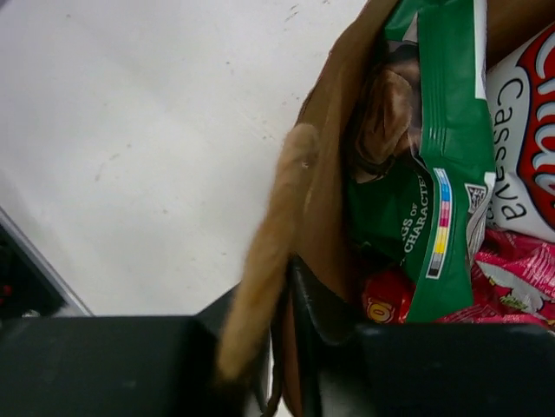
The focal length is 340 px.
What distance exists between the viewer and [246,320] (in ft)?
0.256

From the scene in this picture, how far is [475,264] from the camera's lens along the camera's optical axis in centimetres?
18.6

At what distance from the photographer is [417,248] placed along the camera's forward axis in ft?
0.570

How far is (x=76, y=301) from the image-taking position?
40.1 centimetres

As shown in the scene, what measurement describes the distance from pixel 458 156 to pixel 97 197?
15.55 inches

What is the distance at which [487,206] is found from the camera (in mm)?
177

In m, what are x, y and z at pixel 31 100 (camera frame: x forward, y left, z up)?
(0.432, 0.324, 0.146)

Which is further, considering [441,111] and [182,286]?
[182,286]

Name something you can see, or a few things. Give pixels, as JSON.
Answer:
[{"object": "handle", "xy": [270, 261]}]

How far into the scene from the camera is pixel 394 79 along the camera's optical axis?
0.181 meters

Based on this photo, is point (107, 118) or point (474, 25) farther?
point (107, 118)

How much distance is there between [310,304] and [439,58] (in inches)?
6.03

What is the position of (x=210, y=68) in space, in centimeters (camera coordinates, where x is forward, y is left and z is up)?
(40.4, 8.8, 17.3)

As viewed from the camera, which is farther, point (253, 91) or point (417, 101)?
point (253, 91)

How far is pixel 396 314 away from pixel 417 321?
43 millimetres

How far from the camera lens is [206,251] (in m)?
0.390

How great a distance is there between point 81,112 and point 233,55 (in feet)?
0.667

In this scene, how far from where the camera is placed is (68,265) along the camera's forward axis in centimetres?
40.9
